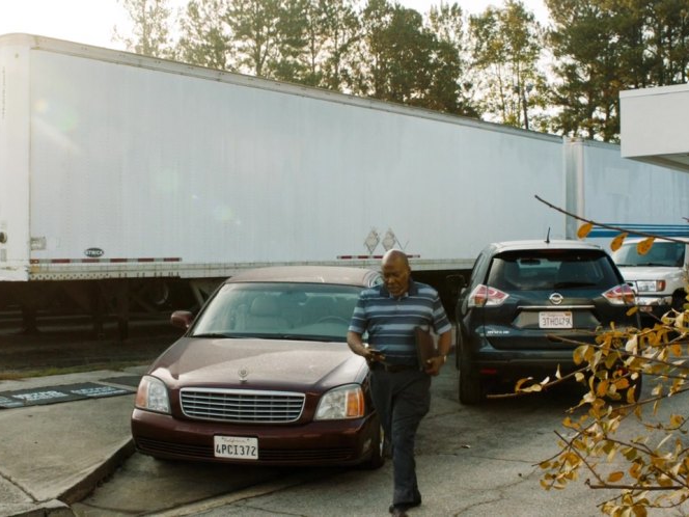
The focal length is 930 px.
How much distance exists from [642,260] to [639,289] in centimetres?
125

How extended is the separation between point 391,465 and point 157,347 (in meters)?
8.14

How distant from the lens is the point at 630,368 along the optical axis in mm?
2934

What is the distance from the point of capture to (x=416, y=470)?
6.92m

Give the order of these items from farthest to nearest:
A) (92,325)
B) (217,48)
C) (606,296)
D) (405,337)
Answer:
(217,48) > (92,325) > (606,296) > (405,337)

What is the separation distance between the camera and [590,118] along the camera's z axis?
5461 cm

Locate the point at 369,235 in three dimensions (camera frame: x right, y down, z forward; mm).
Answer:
(441, -407, 16181)

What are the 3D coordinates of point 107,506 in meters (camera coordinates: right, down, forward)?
(-1.56, 1.63, 6.03)

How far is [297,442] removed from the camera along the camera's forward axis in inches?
245

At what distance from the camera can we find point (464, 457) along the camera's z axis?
730cm

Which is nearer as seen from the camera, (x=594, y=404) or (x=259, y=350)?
(x=594, y=404)

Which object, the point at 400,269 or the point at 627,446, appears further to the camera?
the point at 400,269

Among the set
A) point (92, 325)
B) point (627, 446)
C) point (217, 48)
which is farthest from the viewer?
point (217, 48)

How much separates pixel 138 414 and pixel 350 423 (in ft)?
5.01

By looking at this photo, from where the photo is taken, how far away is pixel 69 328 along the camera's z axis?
56.5ft

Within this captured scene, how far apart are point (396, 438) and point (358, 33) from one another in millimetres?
52036

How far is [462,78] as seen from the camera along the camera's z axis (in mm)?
58523

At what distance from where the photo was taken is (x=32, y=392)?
933 cm

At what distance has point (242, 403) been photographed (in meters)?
6.38

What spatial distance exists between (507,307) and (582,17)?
4963cm

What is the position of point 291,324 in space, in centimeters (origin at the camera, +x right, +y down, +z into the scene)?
(-45, 55, 778)

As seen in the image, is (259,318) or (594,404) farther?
(259,318)

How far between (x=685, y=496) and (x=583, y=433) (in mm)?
345
